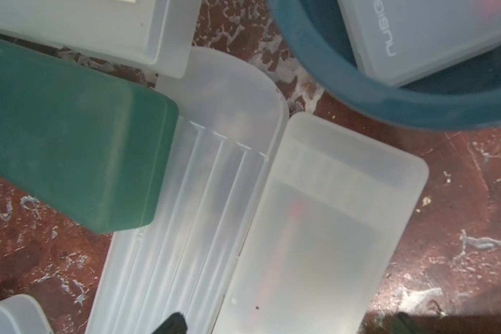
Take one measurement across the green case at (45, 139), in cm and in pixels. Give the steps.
Real size ≈ 6.9 cm
Edge pixels: (28, 192), (70, 63)
Size in the image = √((70 - 28)² + (192 - 63)²) = 136 px
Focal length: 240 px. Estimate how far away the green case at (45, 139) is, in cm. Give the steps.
Distance = focal length × real size / size in the image = 240 × 6.9 / 136 = 12.2 cm
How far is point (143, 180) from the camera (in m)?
0.121
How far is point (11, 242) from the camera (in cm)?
18.9
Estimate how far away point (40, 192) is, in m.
0.125
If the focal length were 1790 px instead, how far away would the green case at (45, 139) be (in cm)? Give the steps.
Distance = focal length × real size / size in the image = 1790 × 6.9 / 136 = 90.8 cm
